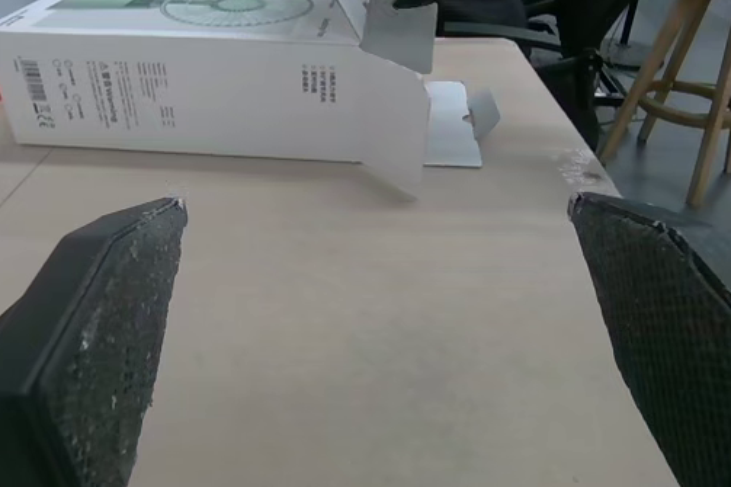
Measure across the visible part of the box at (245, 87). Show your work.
Real span ≈ 26.0 cm
Opposite edges: (79, 146), (433, 22)
Span in the image = sqrt((433 - 79)^2 + (146 - 22)^2) = 375 px
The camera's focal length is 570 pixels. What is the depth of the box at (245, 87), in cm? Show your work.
Depth = focal length * real span / span in the image = 570 * 26.0 / 375 = 39.5 cm
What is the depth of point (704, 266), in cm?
6.8
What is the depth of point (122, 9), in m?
0.40
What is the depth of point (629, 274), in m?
0.08
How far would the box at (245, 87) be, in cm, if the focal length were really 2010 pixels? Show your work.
Depth = focal length * real span / span in the image = 2010 * 26.0 / 375 = 139.4 cm
